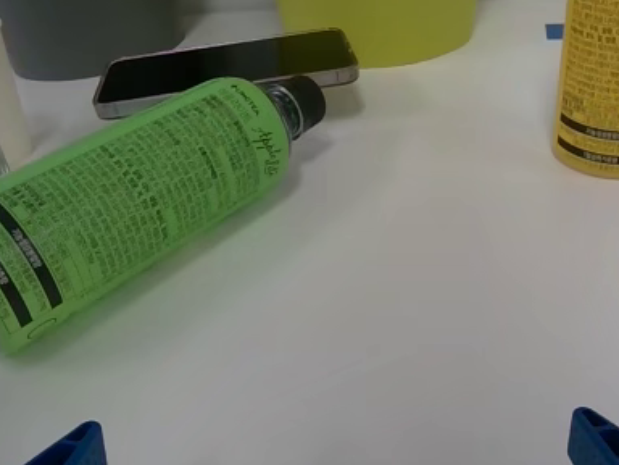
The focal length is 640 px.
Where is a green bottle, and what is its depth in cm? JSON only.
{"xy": [18, 257], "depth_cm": 23.0}
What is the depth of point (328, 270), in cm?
28.5
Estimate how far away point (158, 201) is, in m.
0.266
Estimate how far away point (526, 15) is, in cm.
54.7
